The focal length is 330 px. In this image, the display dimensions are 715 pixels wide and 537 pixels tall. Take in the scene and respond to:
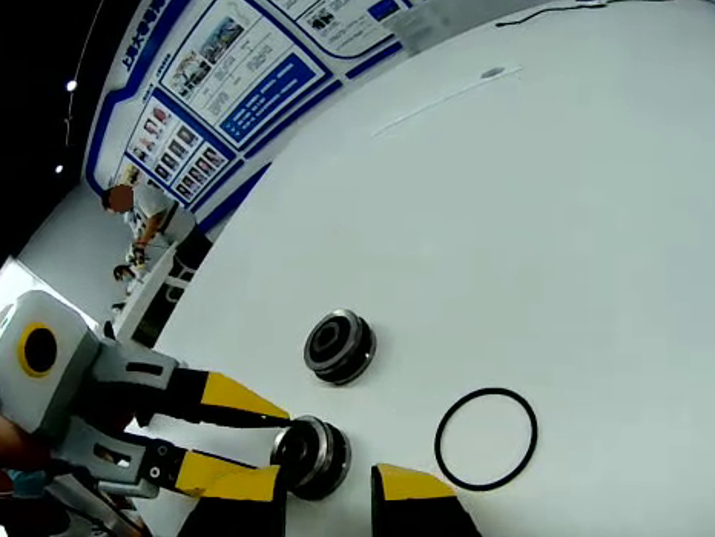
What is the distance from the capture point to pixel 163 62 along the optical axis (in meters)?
1.972

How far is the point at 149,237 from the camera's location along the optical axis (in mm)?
1933

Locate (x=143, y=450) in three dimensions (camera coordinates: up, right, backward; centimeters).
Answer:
(-8.5, -10.2, -11.3)

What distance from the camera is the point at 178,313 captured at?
564 millimetres

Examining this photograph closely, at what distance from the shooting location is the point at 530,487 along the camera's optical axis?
0.279 feet

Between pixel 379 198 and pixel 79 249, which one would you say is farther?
pixel 79 249

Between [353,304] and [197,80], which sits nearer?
[353,304]

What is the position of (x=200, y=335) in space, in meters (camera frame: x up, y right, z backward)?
(-0.087, -0.213, -0.398)

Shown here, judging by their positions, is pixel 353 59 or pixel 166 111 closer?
pixel 353 59

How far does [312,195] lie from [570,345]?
1.318 ft

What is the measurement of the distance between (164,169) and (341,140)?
325.4cm

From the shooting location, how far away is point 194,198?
3.270 m

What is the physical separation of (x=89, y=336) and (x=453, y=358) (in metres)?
0.201

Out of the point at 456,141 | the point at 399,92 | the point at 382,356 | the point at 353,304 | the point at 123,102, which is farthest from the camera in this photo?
the point at 123,102

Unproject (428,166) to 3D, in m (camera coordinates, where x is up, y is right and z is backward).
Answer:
(0.097, 0.068, -0.292)

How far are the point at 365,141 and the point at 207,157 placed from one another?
2.857m

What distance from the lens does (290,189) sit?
56.4 centimetres

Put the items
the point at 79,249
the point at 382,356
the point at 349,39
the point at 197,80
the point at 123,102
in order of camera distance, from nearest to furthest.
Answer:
1. the point at 382,356
2. the point at 349,39
3. the point at 197,80
4. the point at 123,102
5. the point at 79,249

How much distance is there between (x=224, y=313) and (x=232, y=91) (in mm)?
2487

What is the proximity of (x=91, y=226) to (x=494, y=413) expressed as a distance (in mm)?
4974

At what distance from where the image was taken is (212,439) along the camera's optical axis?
0.733 ft

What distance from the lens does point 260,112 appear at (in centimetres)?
233.7

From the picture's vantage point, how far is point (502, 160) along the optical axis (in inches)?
8.90
